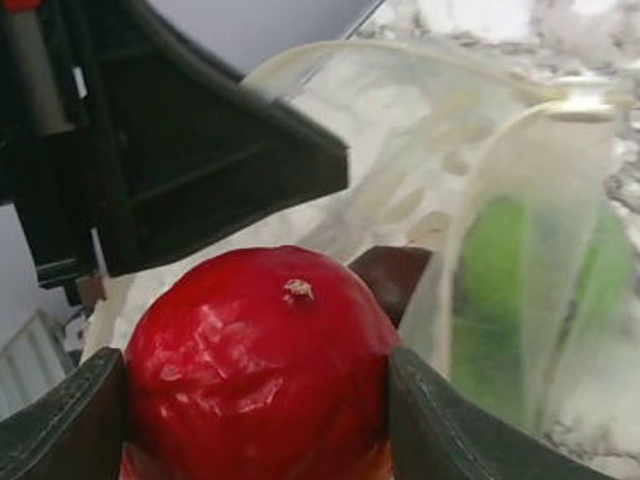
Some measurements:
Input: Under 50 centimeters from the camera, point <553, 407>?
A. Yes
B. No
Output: A
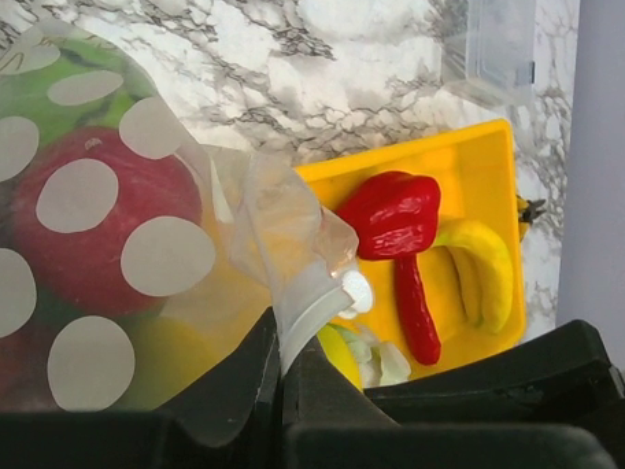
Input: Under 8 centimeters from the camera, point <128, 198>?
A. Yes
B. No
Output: B
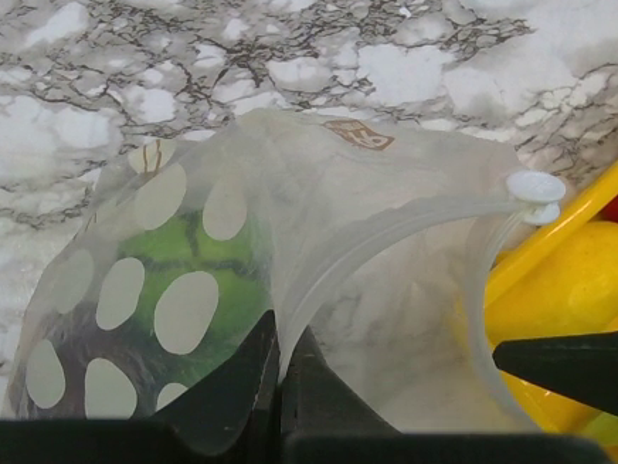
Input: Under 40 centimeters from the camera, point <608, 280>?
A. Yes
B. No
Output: A
